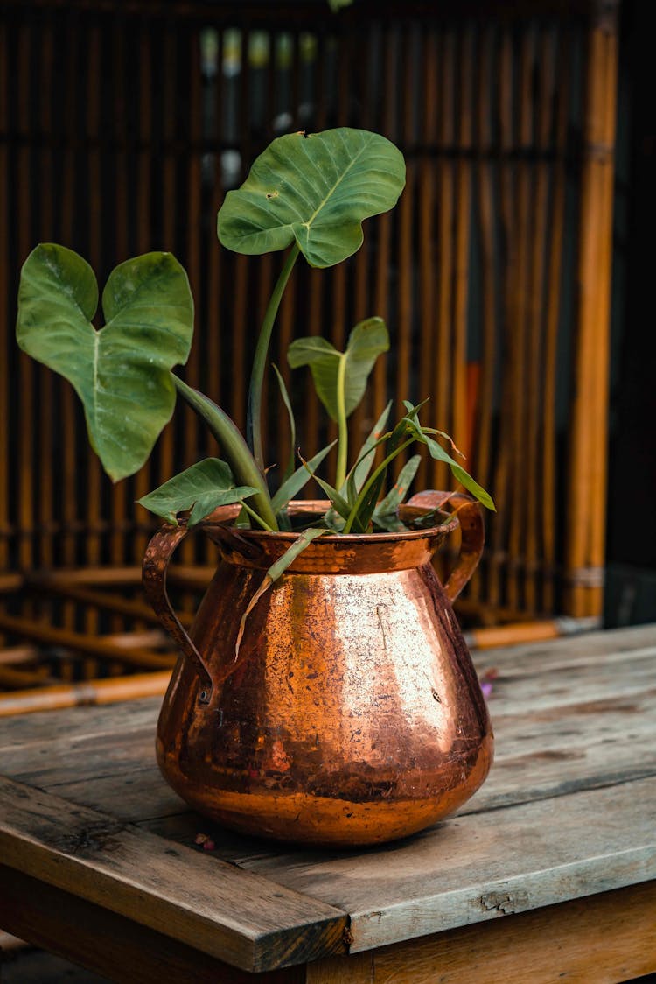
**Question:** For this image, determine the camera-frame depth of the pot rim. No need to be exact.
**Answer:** It's 5 ft away.

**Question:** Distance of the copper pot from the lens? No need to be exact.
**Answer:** About 5 ft.

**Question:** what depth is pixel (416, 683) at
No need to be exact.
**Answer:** Roughly 5 ft.

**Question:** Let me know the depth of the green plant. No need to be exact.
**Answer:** 4 ft, roughly.

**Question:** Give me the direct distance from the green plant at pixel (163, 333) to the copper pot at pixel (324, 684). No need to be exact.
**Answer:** Around 1 ft.

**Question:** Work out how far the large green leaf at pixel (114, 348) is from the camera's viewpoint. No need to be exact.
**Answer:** 4 ft, roughly.

